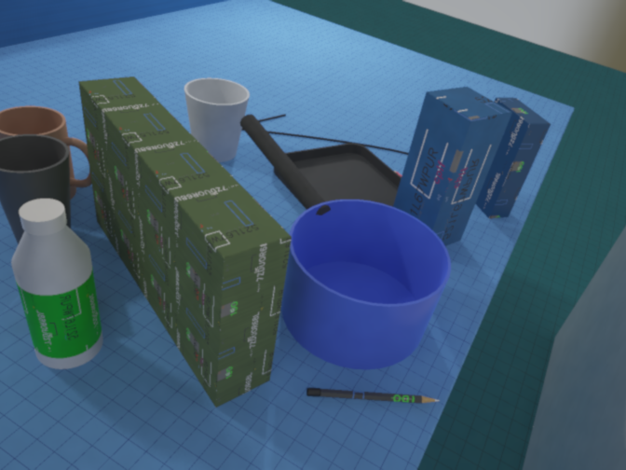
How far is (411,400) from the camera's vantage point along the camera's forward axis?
49.8 centimetres

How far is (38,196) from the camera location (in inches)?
21.37

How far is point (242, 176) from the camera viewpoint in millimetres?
777

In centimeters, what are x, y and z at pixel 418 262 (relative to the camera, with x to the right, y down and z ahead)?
(12.4, 3.2, 59.8)

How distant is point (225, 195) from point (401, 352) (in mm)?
247

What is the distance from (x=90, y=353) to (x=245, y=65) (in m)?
0.785

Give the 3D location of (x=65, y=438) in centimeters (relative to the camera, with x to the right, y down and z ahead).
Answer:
(-19.8, 16.4, 43.4)

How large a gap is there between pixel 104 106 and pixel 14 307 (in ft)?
0.708

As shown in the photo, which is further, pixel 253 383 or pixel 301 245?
pixel 301 245

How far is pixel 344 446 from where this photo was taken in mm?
458

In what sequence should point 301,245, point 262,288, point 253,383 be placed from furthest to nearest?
point 301,245 → point 253,383 → point 262,288

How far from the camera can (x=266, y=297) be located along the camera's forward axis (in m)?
0.419

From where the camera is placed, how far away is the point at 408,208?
0.693 meters

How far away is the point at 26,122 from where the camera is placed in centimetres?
65.5

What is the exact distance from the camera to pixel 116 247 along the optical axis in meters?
0.604

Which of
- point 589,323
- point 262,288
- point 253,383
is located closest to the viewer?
point 262,288

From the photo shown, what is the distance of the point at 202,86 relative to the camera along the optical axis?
0.790 metres

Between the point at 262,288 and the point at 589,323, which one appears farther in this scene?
the point at 589,323

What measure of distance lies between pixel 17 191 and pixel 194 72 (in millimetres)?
589

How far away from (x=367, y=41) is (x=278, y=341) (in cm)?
107.6

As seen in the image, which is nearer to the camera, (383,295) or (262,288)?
(262,288)

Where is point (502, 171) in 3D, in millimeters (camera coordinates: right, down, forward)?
(280, -94, 746)

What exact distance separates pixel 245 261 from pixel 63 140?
369 millimetres
